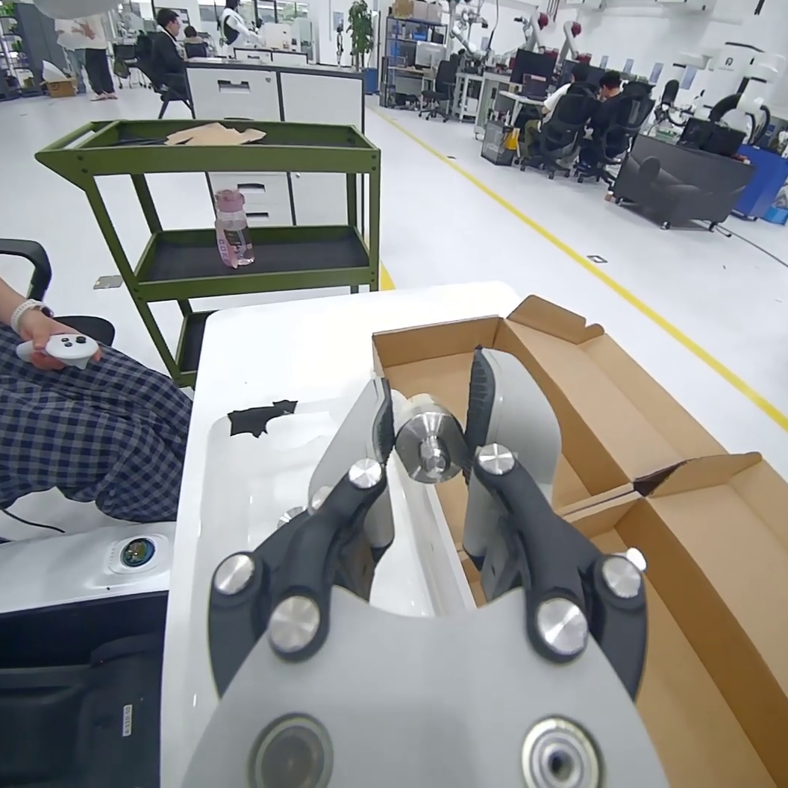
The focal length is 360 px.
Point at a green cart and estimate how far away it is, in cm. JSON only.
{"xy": [178, 266], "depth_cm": 103.8}
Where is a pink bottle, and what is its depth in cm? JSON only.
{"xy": [235, 245], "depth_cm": 108.8}
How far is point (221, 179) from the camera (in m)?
1.683
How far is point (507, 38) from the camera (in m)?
4.892
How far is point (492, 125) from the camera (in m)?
4.024
